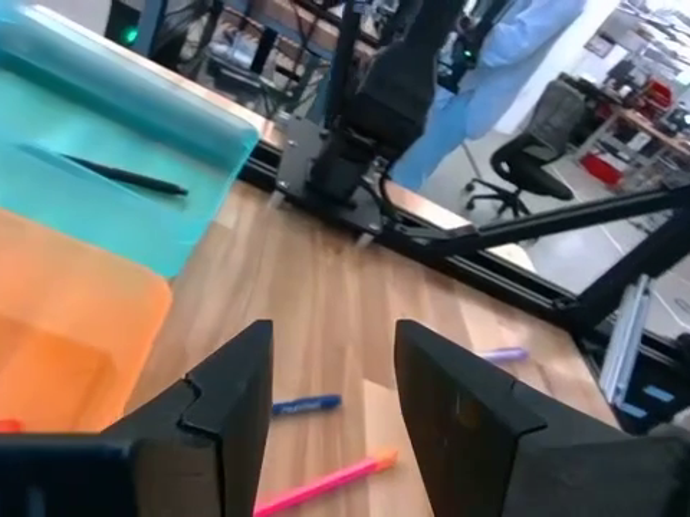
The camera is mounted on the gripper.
Forward distance along the approach axis, fingertips to the blue crayon located at x=322, y=402? Give it in centimeters. No need to be exact. Answer: 17 centimetres along the approach axis.
In the robot's wrist image, does the tool tip move up or down to aim at the blue crayon located at x=322, y=402? Answer: Down, in the camera frame.
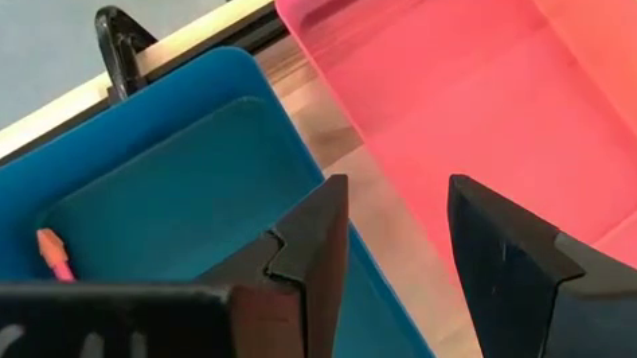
Forward distance along the approach axis, fingertips to the pink bin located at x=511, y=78? Give it in centimeters. No need to be exact. Answer: 21 centimetres along the approach axis.
